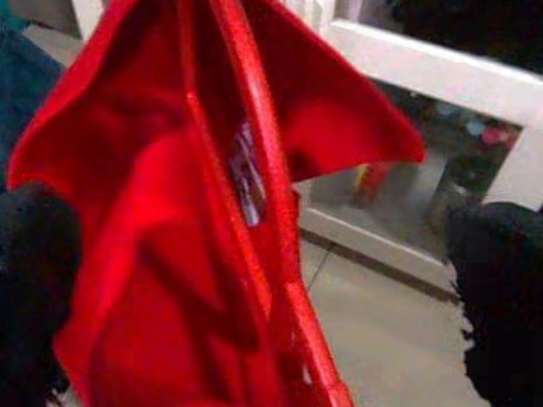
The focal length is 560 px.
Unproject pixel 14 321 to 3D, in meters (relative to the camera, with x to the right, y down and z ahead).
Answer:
(-0.034, 0.015, 0.072)

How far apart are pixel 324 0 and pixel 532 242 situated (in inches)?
25.68

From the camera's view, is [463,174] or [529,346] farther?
[463,174]

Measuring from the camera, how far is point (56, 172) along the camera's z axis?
16.1 centimetres

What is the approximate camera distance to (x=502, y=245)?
0.088 metres

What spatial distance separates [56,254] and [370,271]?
3.333 ft

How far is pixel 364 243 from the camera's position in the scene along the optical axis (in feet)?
3.298

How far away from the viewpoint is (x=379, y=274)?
1068mm

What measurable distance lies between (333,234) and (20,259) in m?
0.964

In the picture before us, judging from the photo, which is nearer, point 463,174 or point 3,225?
point 3,225

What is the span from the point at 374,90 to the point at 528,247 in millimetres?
117

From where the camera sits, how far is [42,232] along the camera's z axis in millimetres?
83

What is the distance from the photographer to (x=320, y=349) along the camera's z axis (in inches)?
4.05

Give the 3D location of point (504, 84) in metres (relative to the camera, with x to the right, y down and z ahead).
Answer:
(0.276, -0.143, 0.686)

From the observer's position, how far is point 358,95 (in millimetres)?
194

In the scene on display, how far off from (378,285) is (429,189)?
0.196 meters

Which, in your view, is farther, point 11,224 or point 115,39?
point 115,39

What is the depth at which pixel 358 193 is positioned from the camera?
1023 millimetres

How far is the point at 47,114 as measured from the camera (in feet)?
0.506

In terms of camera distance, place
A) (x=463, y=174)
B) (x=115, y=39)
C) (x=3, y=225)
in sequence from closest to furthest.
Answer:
1. (x=3, y=225)
2. (x=115, y=39)
3. (x=463, y=174)

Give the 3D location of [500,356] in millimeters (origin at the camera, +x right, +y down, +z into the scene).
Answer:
(35, 23, 91)

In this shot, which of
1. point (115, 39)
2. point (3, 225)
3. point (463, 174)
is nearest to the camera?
point (3, 225)

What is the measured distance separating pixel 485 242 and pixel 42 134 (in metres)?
0.122
